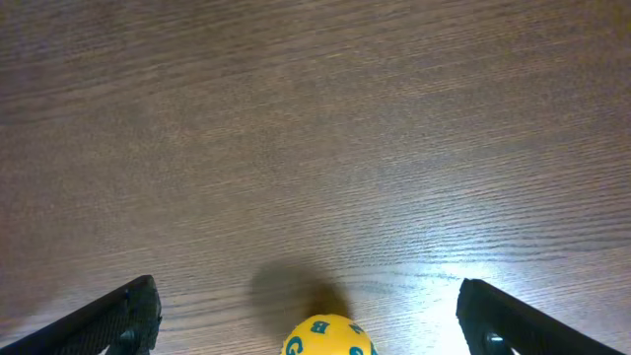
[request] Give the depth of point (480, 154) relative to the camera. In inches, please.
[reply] 8.5
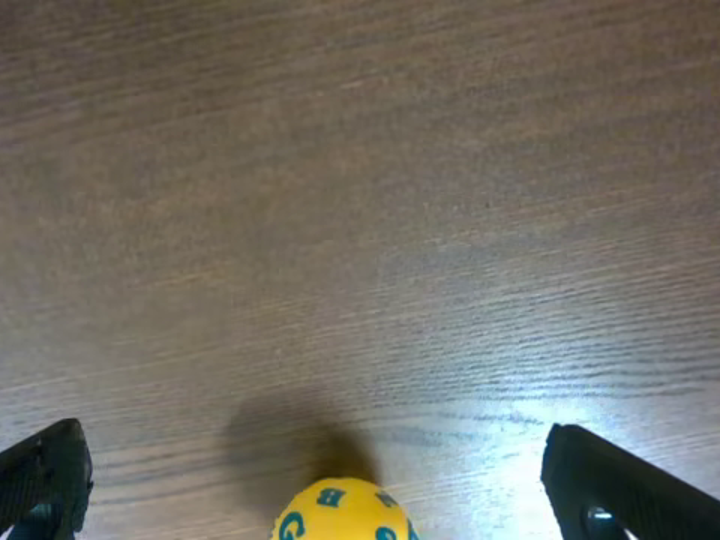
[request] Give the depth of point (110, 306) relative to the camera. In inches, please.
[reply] 8.3
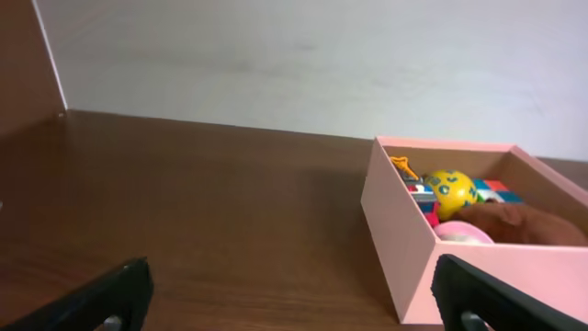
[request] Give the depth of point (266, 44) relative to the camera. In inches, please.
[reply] 22.1
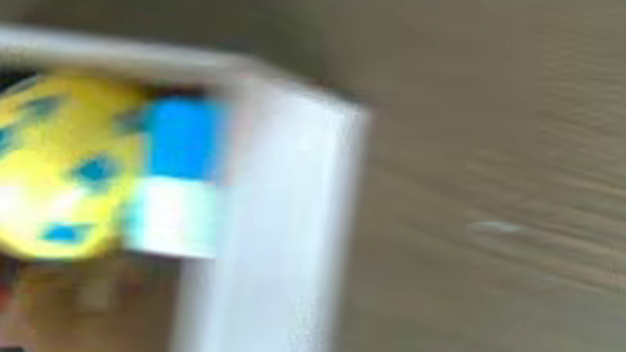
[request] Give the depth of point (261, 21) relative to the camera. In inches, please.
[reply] 11.5
